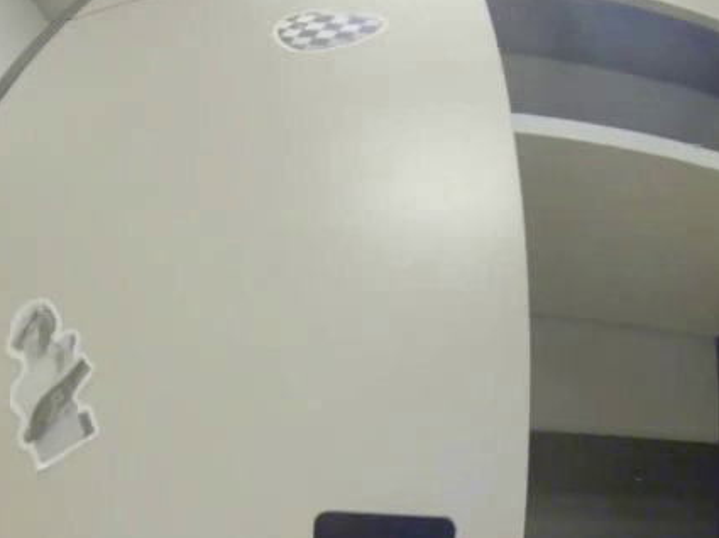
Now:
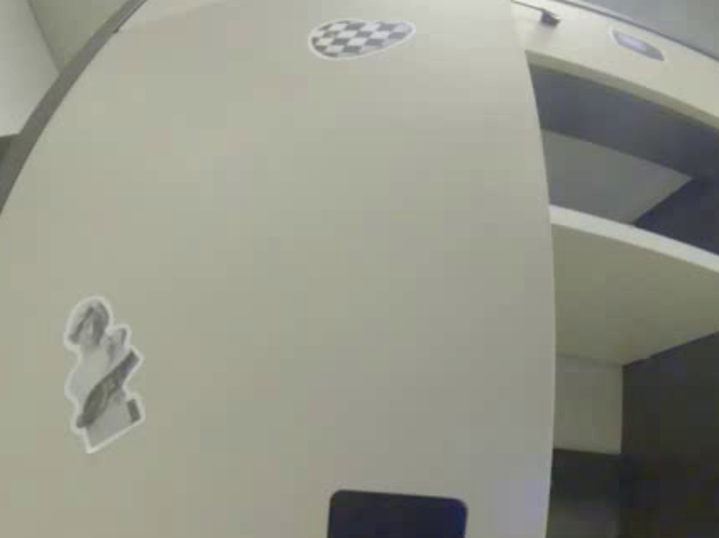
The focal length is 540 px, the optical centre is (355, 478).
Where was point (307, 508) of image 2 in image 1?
[280, 522]
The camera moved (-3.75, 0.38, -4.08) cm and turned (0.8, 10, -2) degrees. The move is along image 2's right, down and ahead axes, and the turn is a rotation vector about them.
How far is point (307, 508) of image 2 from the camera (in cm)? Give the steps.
Same point in image 1: (280, 522)
Lens distortion: small
Without the rotation = (280, 522) rotated by (-0.8, -10, 2) degrees = (179, 527)
Shift in x = 179 - 307 = -128 px
Pixels from centre = 179 - 355 = -176 px
Depth = (focal length × move right - pixels from centre × move ahead) / shift = (540 × (-3.75) - (-176) × (-4.08)) / (-128) = (-2025 - 718.08) / (-128) = -2743.08 / (-128) = 21.4 cm
